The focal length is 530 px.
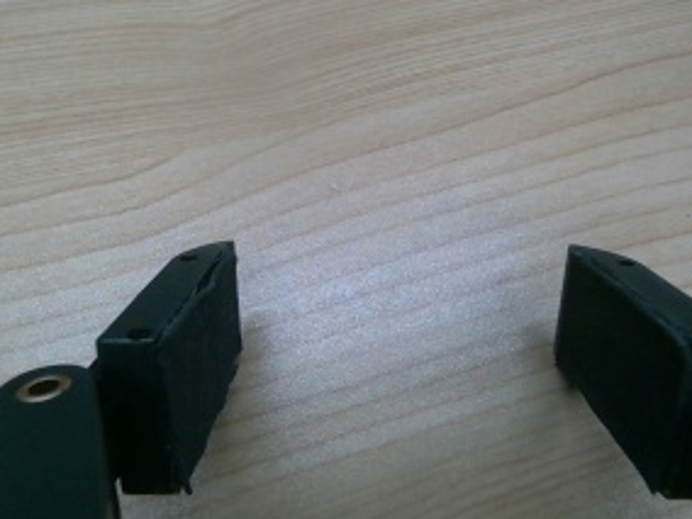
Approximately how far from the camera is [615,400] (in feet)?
0.25

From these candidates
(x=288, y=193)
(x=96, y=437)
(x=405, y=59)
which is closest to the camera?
(x=96, y=437)

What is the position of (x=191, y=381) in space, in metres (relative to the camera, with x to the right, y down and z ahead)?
(-0.021, 0.017, 0.073)

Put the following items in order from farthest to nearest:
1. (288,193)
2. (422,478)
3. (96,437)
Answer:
1. (288,193)
2. (422,478)
3. (96,437)

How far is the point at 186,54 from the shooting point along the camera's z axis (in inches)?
5.90

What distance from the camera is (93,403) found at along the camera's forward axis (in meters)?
0.06

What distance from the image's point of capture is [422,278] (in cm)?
11.6

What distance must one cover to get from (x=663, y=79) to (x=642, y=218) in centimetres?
5.0

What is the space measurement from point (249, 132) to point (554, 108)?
81 mm

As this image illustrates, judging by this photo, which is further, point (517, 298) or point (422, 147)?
point (422, 147)

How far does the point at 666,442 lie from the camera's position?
66mm

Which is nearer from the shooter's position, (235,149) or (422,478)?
(422,478)

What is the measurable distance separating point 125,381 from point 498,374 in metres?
0.07

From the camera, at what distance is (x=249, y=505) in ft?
0.31

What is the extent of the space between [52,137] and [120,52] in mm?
34

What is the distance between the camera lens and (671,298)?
0.07 m

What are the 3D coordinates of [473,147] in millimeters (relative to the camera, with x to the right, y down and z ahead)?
(33, -29, 134)

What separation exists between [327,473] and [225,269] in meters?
0.04

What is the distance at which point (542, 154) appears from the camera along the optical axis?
133 mm

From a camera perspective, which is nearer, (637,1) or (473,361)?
(473,361)

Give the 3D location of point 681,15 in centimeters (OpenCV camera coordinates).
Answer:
(10.3, -7.5, 15.9)

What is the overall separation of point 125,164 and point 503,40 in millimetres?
111

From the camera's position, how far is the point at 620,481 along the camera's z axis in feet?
0.32
